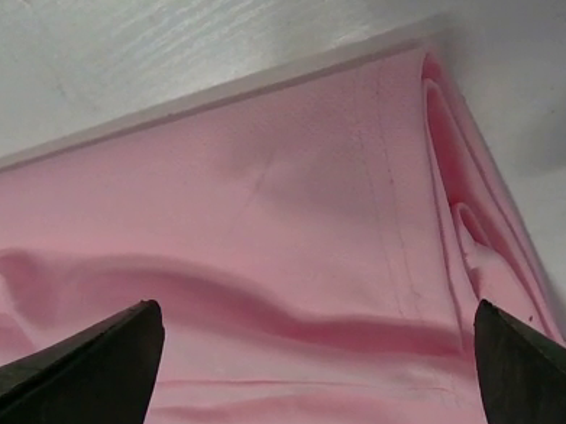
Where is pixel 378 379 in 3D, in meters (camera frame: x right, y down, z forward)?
(0.039, 0.068, 0.226)

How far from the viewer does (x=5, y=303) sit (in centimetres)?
27.0

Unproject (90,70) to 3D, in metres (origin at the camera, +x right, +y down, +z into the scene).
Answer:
(-0.059, -0.043, 0.183)

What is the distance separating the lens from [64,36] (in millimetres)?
178

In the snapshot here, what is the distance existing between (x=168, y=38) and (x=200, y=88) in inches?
0.66

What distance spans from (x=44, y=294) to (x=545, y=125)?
0.692 ft

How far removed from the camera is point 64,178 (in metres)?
0.211

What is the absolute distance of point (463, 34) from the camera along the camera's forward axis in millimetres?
143

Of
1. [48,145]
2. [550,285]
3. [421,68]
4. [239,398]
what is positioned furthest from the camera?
[239,398]

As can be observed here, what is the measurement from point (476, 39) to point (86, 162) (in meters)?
0.134

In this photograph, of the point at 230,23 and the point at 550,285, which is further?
the point at 550,285

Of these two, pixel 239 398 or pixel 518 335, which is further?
pixel 239 398

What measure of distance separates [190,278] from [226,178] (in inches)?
2.25

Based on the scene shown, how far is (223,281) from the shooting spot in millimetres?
227

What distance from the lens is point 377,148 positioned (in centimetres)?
16.0

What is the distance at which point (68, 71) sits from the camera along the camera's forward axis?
0.610ft

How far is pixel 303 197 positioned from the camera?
0.189 meters

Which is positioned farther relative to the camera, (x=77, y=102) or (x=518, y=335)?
(x=77, y=102)

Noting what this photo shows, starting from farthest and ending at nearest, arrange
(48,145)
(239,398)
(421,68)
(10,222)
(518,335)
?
1. (239,398)
2. (10,222)
3. (48,145)
4. (421,68)
5. (518,335)

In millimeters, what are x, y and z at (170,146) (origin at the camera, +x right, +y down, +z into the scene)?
(-36, -21, 191)

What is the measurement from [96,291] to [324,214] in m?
0.114

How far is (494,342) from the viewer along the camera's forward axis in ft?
0.402

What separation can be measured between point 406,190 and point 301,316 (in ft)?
0.257
